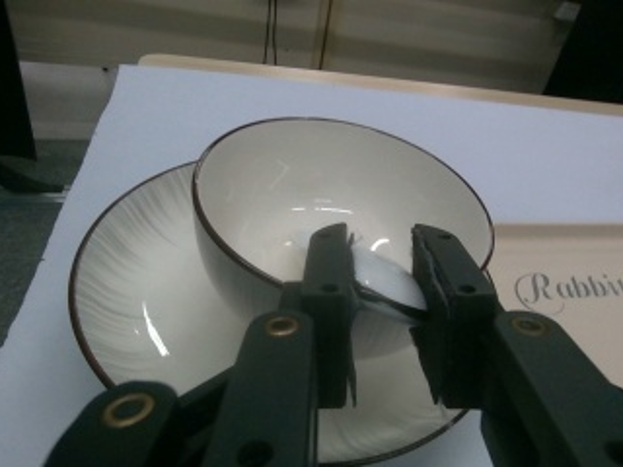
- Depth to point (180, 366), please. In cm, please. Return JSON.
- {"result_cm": 17.1}
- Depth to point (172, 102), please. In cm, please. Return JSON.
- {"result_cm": 35.3}
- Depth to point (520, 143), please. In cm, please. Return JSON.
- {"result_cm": 39.9}
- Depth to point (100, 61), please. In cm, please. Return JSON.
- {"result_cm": 132.4}
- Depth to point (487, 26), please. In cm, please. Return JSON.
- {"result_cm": 145.6}
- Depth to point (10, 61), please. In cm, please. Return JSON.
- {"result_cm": 99.8}
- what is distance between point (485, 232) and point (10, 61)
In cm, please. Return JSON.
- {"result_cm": 118.7}
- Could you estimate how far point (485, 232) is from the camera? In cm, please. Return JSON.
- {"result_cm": 15.9}
